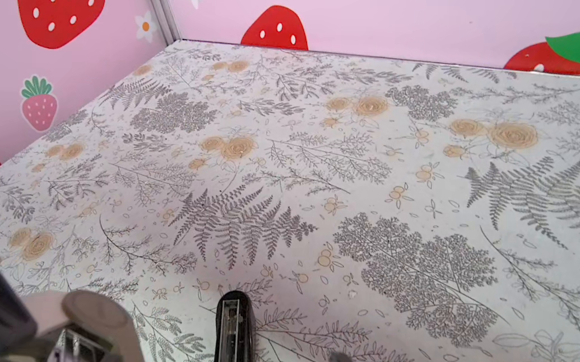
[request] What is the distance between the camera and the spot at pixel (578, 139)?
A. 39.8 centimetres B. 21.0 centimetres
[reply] A. 39.8 centimetres
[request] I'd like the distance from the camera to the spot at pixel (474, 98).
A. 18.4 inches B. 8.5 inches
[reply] A. 18.4 inches
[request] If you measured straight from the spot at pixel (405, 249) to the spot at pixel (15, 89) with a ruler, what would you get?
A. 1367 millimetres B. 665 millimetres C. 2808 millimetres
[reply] B. 665 millimetres
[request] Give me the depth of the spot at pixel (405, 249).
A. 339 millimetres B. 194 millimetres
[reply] A. 339 millimetres
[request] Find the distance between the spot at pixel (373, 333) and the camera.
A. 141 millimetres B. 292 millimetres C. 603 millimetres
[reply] B. 292 millimetres
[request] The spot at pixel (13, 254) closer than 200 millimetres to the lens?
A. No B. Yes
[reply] A. No
